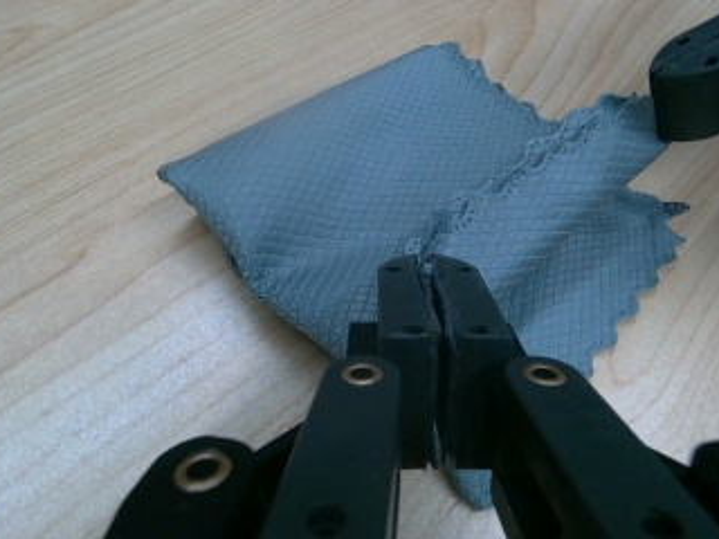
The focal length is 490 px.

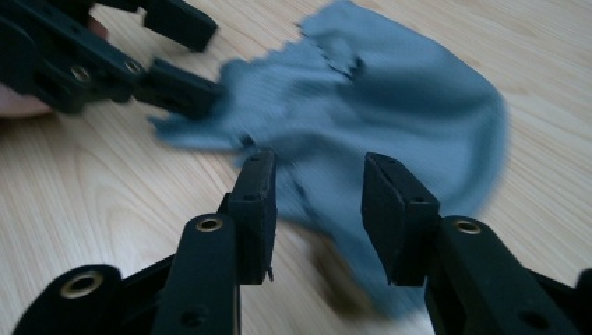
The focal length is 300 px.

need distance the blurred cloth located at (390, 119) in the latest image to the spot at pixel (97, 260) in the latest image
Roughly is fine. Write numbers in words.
six inches

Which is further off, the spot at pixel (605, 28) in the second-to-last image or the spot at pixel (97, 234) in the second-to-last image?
the spot at pixel (605, 28) in the second-to-last image

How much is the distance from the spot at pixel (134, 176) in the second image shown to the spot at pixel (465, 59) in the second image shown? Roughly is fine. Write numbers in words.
nine inches

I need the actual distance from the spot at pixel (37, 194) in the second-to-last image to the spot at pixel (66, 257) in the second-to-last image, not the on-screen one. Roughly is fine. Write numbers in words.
one inch

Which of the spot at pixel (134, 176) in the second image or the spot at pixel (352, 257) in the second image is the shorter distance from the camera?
the spot at pixel (352, 257) in the second image

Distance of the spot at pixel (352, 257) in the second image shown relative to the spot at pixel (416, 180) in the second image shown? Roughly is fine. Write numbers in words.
two inches

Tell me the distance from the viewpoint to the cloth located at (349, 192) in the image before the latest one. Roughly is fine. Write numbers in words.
five inches

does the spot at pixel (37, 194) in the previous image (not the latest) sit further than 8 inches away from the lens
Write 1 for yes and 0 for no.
0

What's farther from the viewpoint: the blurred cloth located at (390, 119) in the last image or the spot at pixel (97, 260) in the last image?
the blurred cloth located at (390, 119) in the last image

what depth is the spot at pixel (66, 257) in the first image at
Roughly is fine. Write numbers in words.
five inches

